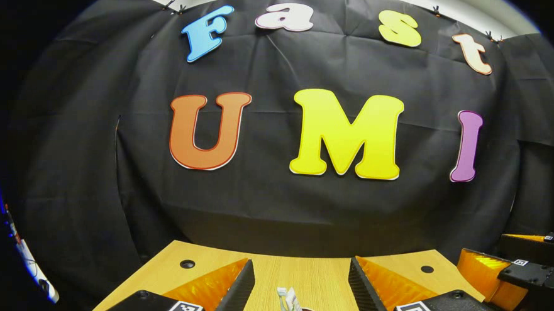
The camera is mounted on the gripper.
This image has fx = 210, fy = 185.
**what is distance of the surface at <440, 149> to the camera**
Maybe 0.576 meters.

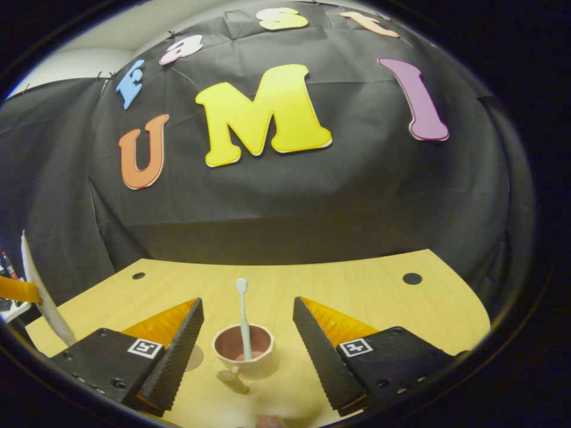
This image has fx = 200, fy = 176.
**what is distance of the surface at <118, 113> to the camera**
Maybe 0.506 meters.

